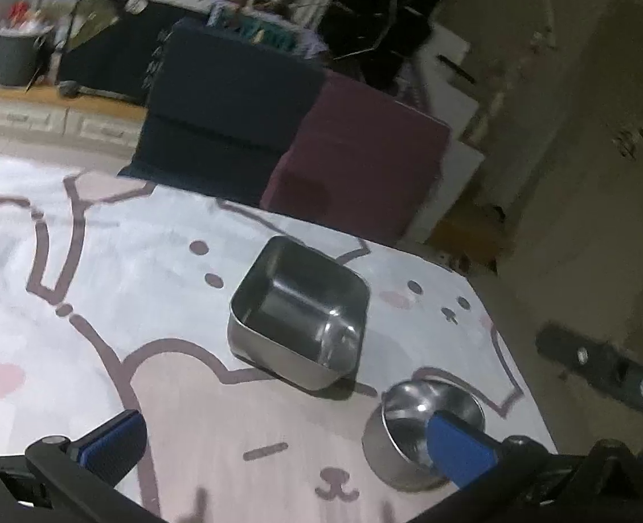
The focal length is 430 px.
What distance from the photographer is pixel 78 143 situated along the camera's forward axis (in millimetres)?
1735

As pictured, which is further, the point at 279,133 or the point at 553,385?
the point at 553,385

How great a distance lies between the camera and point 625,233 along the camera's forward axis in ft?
6.584

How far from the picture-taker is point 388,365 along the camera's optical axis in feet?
1.317

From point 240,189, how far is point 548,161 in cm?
241.8

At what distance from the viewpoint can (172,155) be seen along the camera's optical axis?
1044mm

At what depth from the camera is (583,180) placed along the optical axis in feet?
7.704

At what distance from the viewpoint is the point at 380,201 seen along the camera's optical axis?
2.074m

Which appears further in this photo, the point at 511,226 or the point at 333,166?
the point at 511,226

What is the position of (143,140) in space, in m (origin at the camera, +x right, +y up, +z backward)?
(-0.452, 0.325, -1.008)

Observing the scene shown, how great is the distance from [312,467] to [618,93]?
297.2cm

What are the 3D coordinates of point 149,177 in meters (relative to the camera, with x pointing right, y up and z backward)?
(-0.442, 0.228, -1.036)

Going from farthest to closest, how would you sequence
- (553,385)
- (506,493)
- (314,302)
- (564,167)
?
1. (564,167)
2. (553,385)
3. (314,302)
4. (506,493)

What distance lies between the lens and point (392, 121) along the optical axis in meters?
1.813

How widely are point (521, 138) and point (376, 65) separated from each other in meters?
1.382

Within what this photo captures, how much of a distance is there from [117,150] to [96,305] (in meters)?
1.808

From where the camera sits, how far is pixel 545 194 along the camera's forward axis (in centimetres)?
264.0

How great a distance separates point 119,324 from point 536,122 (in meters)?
2.950

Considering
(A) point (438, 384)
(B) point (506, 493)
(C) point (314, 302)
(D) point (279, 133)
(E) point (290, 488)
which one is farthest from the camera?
(D) point (279, 133)

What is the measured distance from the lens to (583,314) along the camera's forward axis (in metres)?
2.174

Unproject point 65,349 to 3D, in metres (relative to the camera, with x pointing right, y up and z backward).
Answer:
(-0.180, -0.058, -0.256)

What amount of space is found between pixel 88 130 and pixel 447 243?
2177 mm

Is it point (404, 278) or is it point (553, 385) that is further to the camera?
point (553, 385)
